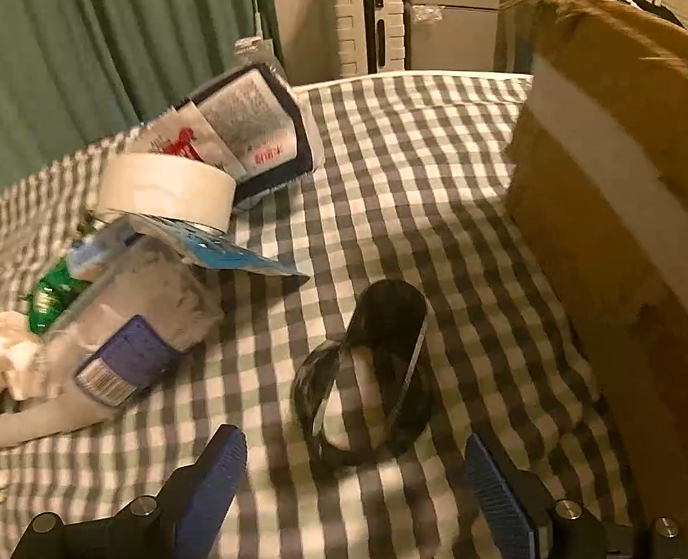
I need to know: is the spot at column 420, row 136 nearer the camera than the spot at column 397, row 491 is? (yes/no) No
From where this photo was taken, how far away is the spot at column 457, row 255? Reply in plain English. In this image, the depth of the spot at column 457, row 255 is roughly 8.1 inches.
Is it the spot at column 89, row 88 or the spot at column 287, row 284 that's farther from the camera? Reply in plain English. Checking the spot at column 89, row 88 against the spot at column 287, row 284, the farther from the camera turns out to be the spot at column 89, row 88.
The spot at column 248, row 31 and the spot at column 522, row 539: which is further from the camera? Reply in plain English. Of the spot at column 248, row 31 and the spot at column 522, row 539, the more distant from the viewpoint is the spot at column 248, row 31.
The spot at column 420, row 136 to the spot at column 89, row 88, how far? Reply in plain English. The direct distance between the spot at column 420, row 136 and the spot at column 89, row 88 works out to 72.5 inches.
